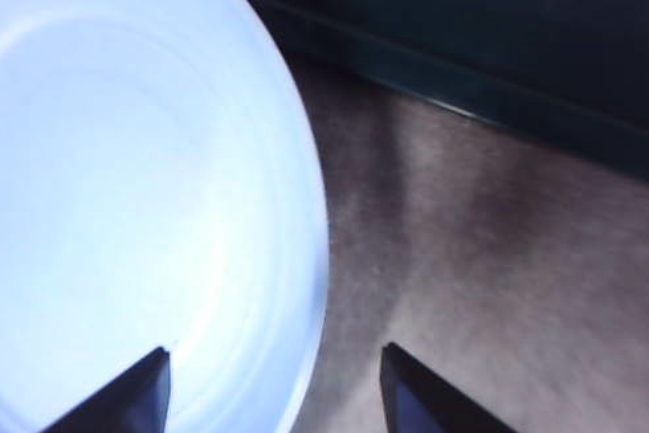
Prompt: How far left or right, up or down, and forward or back must the fingertips move to reach the plate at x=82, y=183 in centimetres? Return JSON. Count right and up and forward as positive.
Response: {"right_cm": -6.6, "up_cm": 1.1, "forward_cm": 9.0}

